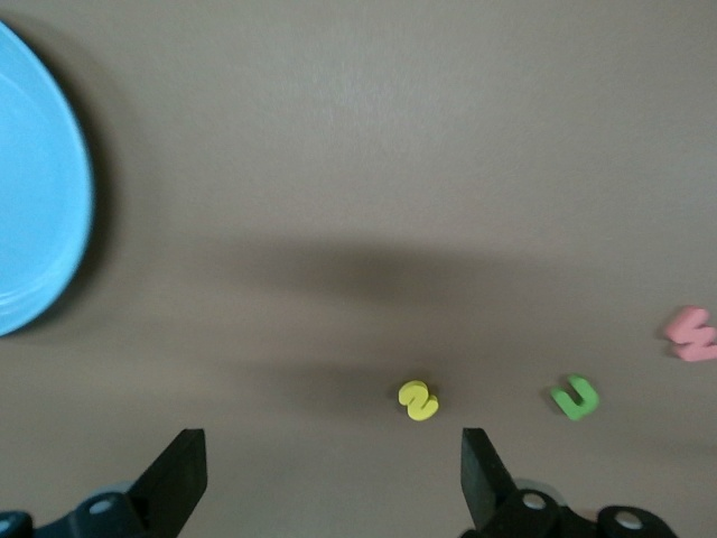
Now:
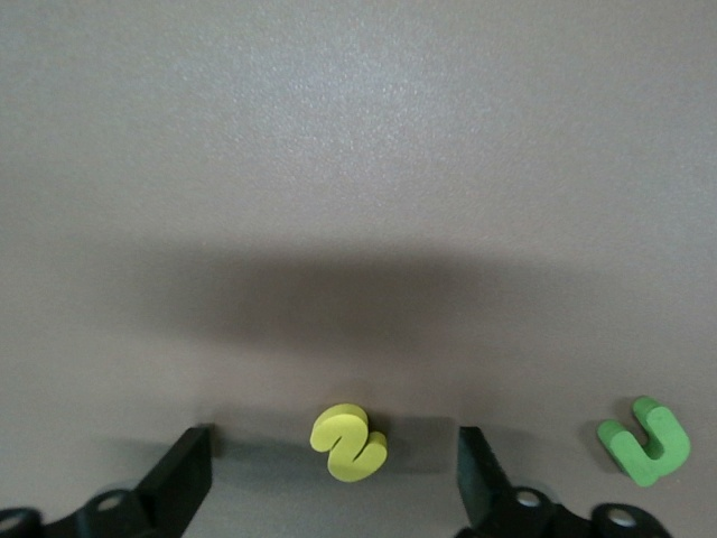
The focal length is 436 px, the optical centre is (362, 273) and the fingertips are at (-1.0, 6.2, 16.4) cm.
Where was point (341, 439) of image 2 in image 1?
[414, 398]
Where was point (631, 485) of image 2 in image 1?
[567, 420]
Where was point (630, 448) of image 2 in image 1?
[566, 400]
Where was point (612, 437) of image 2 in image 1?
[557, 394]
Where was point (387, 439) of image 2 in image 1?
[437, 398]
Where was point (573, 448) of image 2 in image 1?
[535, 401]
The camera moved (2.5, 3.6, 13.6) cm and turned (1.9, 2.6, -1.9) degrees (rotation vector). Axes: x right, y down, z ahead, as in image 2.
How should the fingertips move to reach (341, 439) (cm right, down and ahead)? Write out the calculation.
Same point in image 1: (414, 398)
Lens distortion: small
With the camera's turn undone = (414, 398) rotated by (-1.9, -2.6, 1.9) degrees = (390, 415)
Shift in x = 390 − 341 = 49 px
Pixels from centre = 390 − 362 = 28 px
Depth = (focal length × move right − pixels from centre × move ahead) / shift = (436 × 2.5 − 28 × 13.6) / 49 = (1090 − 380.8) / 49 = 709.2 / 49 = 14.5 cm
Right of the camera = (x − centre x) × depth / focal length = (341 − 362) × 14.5 / 436 = -0.7 cm
Down from the camera = (y − centre y) × depth / focal length = (439 − 273) × 14.5 / 436 = 5.5 cm
Offset = (right, down, depth) − fingertips = (-0.7, 5.5, 14.5) − (-1.0, 6.2, 16.4) = (0.3, -0.7, -1.9) cm
Between the fingers? yes
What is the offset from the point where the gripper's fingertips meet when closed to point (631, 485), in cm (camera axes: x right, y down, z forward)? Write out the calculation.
Same point in image 1: (567, 420)
Lens distortion: small
With the camera's turn undone = (567, 420) rotated by (-1.9, -2.6, 1.9) degrees = (540, 440)
Shift in x = 540 − 631 = -91 px
Pixels from centre = 540 − 362 = 178 px
Depth = (focal length × move right − pixels from centre × move ahead) / shift = (436 × 2.5 − 178 × 13.6) / (-91) = (1090 − 2420.8) / (-91) = -1330.8 / (-91) = 14.6 cm
Right of the camera = (x − centre x) × depth / focal length = (631 − 362) × 14.6 / 436 = 9.0 cm
Down from the camera = (y − centre y) × depth / focal length = (485 − 273) × 14.6 / 436 = 7.1 cm
Offset = (right, down, depth) − fingertips = (9.0, 7.1, 14.6) − (-1.0, 6.2, 16.4) = (10.0, 0.9, -1.8) cm
Between the fingers? no
